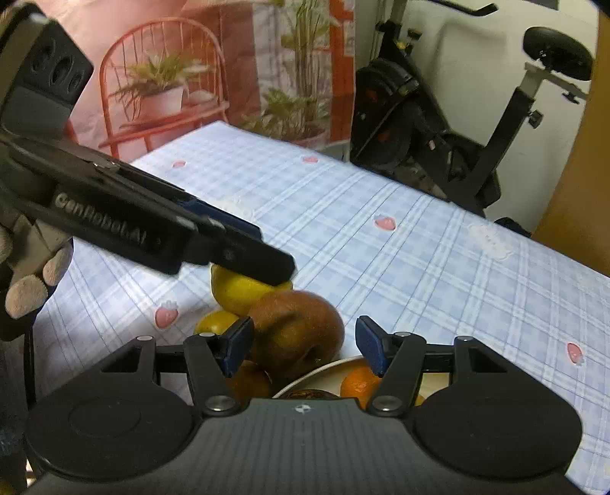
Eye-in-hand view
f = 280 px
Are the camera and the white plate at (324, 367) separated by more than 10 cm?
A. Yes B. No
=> A
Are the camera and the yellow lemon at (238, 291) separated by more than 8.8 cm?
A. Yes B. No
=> A
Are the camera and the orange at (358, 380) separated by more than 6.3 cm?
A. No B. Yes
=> B
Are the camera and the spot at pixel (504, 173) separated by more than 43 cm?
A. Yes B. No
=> A
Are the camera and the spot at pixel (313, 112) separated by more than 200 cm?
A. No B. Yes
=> A
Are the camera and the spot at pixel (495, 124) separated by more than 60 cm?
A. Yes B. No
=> A
